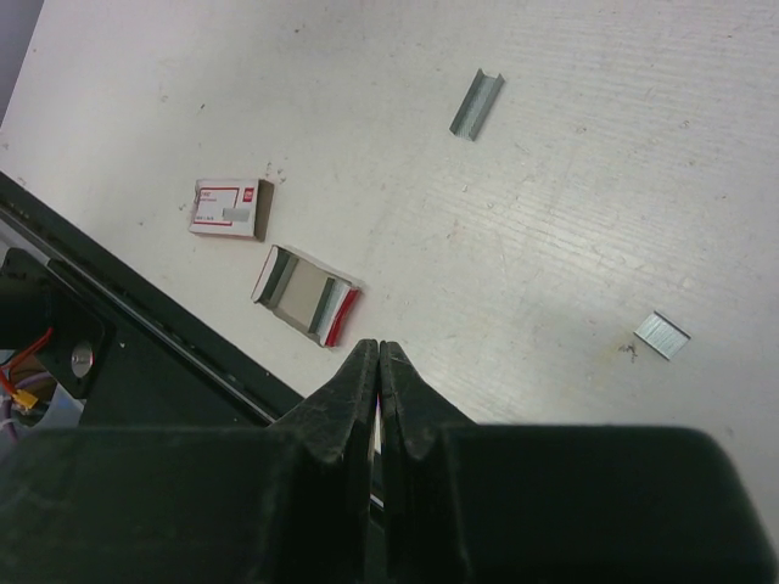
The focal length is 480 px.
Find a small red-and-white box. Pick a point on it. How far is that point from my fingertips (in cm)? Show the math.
Where the fingertips would meet: pixel (377, 350), depth ≈ 14.9 cm
Small red-and-white box: pixel (231, 207), depth ≈ 32.1 cm
Ahead = object depth − fingertip depth = 32.1 − 14.9 = 17.2 cm
Right of the fingertips ≈ -10.1 cm
Down from the fingertips ≈ -7.4 cm
Total distance = √(ahead² + right² + down²) = √(17.2² + (-10.1)² + (-7.4)²) = 21.3 cm
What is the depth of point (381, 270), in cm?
27.1
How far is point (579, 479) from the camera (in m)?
0.031
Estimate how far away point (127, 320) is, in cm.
38.3
